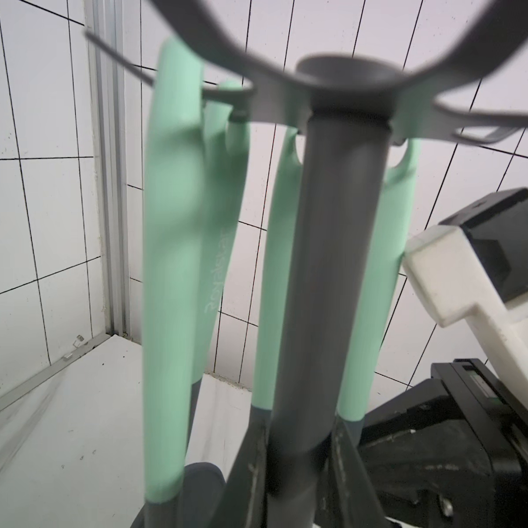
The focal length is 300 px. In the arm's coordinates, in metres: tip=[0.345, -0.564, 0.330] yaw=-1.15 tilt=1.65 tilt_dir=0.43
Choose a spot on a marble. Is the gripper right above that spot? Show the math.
Marble: pixel (49, 466)
Where the gripper would land: below the image
Gap right in the image ≈ -0.231 m
Gap up in the image ≈ 0.167 m
Image right, in the arm's axes = (cos(yaw), sin(yaw)) = (cos(-1.15), sin(-1.15)) = (0.408, -0.913)
Image up, in the arm's axes = (-sin(yaw), cos(yaw)) = (0.913, 0.408)
Move = gap right × image right + gap up × image up = -0.231 × (0.408, -0.913) + 0.167 × (0.913, 0.408) = (0.058, 0.279) m
Target = tip + move = (0.345, -0.564) + (0.058, 0.279) = (0.403, -0.285) m
Length of the move = √(0.058² + 0.279²) = 0.285 m
Lined up (within 0.02 m)? 0.285 ≥ 0.02, so no
